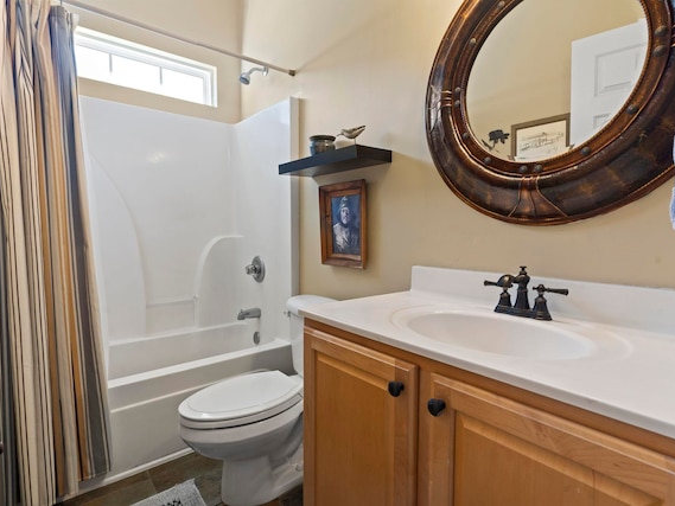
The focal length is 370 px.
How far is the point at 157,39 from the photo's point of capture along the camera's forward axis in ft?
8.75

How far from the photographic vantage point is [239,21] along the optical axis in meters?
2.91

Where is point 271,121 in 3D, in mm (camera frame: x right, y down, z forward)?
(-411, -823, 2362)

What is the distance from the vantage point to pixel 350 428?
102 cm

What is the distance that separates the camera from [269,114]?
237 cm

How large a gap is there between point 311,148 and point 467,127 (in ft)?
2.56

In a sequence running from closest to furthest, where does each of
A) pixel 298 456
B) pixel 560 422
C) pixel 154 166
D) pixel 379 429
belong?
pixel 560 422 → pixel 379 429 → pixel 298 456 → pixel 154 166

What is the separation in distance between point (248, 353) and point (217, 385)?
417mm

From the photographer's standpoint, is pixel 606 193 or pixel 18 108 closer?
pixel 606 193

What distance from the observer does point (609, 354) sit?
2.47 feet

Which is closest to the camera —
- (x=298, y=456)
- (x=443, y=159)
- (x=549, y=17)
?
(x=549, y=17)

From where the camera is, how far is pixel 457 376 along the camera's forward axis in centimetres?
77

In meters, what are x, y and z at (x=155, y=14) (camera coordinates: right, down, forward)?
(-1.22, -1.62, 2.60)

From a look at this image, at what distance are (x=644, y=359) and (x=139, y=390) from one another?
1.92 m

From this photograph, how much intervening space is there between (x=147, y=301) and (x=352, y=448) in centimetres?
207

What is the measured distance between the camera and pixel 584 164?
1.03 m

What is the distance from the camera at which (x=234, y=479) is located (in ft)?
5.07

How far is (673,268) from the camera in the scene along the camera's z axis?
0.90 m

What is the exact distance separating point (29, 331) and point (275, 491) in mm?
1134

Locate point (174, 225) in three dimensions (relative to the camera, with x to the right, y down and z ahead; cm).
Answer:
(-115, -19, 271)

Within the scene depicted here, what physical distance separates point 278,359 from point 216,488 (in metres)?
0.66

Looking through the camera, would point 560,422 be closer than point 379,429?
Yes
